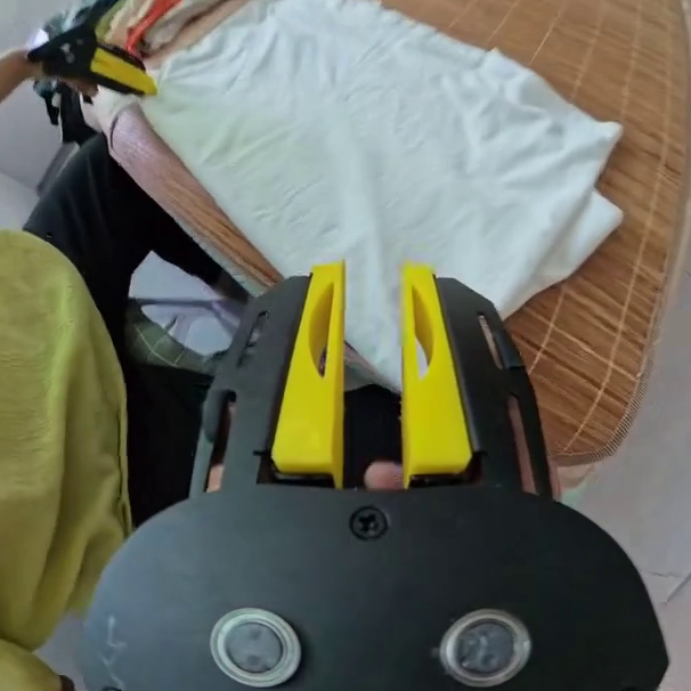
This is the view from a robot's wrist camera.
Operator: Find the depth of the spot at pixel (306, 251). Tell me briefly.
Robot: Somewhere near 25.4cm.
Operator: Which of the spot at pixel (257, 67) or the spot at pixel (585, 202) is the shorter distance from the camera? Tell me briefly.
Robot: The spot at pixel (585, 202) is the nearer one.
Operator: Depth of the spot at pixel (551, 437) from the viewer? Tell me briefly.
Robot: It's 22.5cm away.
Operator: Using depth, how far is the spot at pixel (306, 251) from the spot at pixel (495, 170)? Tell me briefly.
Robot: That's roughly 19.7cm.
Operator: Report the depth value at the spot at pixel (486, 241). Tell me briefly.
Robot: Its depth is about 22.7cm.
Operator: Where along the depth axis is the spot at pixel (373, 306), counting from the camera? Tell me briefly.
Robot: The camera is 24.2cm from the spot at pixel (373, 306).
